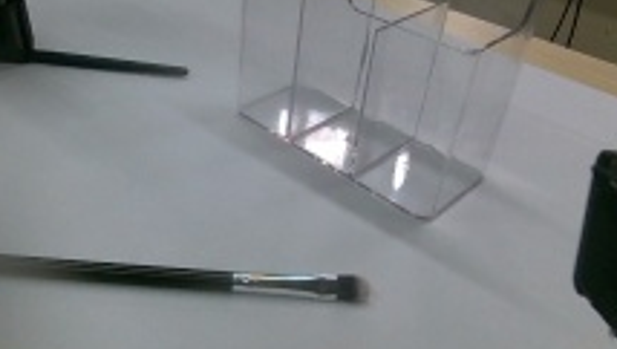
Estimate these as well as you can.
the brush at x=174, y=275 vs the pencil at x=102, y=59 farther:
The pencil.
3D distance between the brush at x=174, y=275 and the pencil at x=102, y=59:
19.3cm.
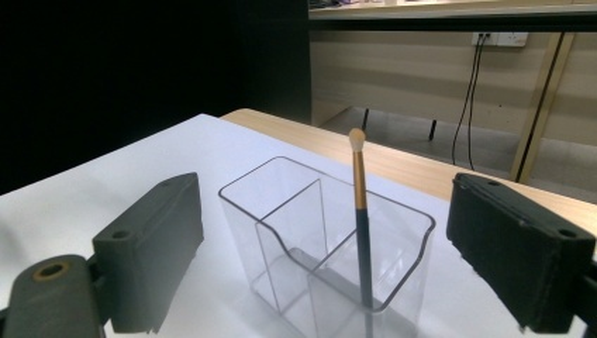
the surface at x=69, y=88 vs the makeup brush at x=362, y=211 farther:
The surface at x=69, y=88.
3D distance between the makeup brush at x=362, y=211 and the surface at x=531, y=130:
135.5cm.
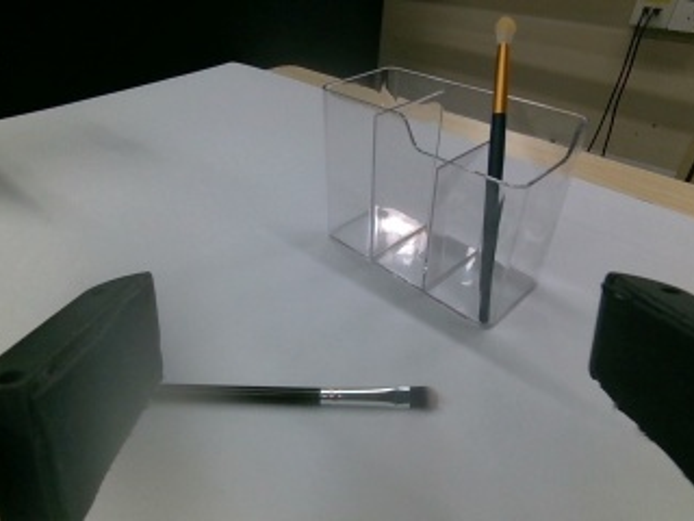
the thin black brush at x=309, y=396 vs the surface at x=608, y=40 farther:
The surface at x=608, y=40.
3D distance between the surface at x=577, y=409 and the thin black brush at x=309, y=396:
12.0cm.
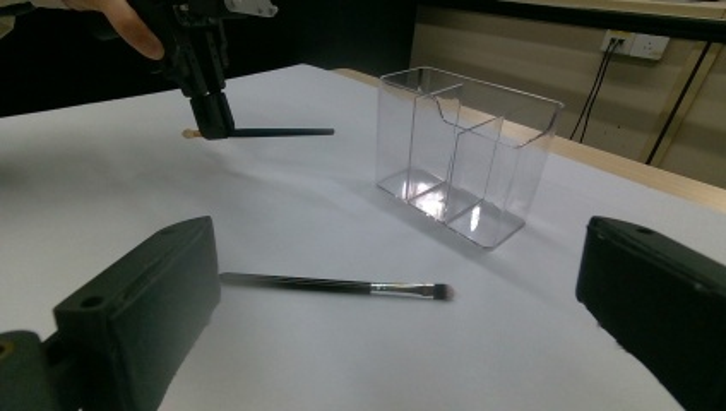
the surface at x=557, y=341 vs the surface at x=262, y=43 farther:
The surface at x=262, y=43.
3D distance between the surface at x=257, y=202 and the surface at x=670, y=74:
139.3cm.
